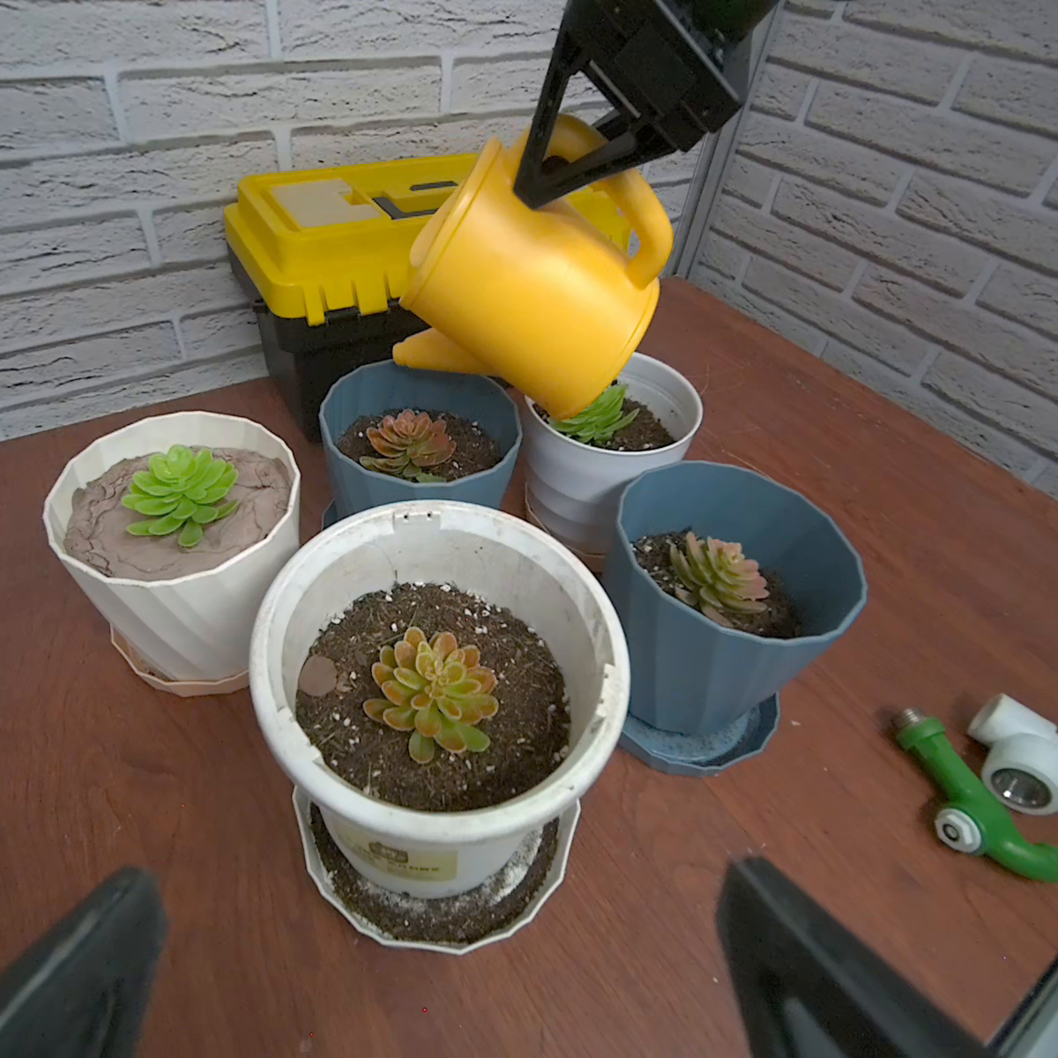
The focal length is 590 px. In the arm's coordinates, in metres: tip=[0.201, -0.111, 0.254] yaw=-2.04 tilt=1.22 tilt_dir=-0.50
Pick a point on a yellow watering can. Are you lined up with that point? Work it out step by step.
Yellow watering can: at (526, 284)
Where the gripper would land if lowered vertically: (400, 1050)
Error right in the image: about 0.045 m
Error up in the image: about 0.278 m
Image right, in the arm's axes = (cos(yaw), sin(yaw)) = (cos(-2.04), sin(-2.04)) = (-0.452, -0.892)
Image up, in the arm's axes = (-sin(yaw), cos(yaw)) = (0.892, -0.452)
Move = error right * image right + error up * image up = 0.045 * (-0.452, -0.892) + 0.278 * (0.892, -0.452) = (0.228, -0.166) m
New position = tip + move = (0.201, -0.111) + (0.228, -0.166) = (0.429, -0.277) m
Length of the move = sqrt(0.228^2 + (-0.166)^2) = 0.282 m
Lined up (within 0.02 m)? 0.282 >= 0.02, so no
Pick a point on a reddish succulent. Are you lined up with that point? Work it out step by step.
Reddish succulent: at (407, 443)
Where the gripper would land if lowered vertically: (400, 1050)
Error right in the image: about -0.014 m
Error up in the image: about 0.300 m
Image right, in the arm's axes = (cos(yaw), sin(yaw)) = (cos(-2.04), sin(-2.04)) = (-0.452, -0.892)
Image up, in the arm's axes = (-sin(yaw), cos(yaw)) = (0.892, -0.452)
Move = error right * image right + error up * image up = -0.014 * (-0.452, -0.892) + 0.300 * (0.892, -0.452) = (0.274, -0.123) m
New position = tip + move = (0.201, -0.111) + (0.274, -0.123) = (0.475, -0.234) m
Length of the move = sqrt(0.274^2 + (-0.123)^2) = 0.300 m
Lined up (within 0.02 m)? 0.300 >= 0.02, so no
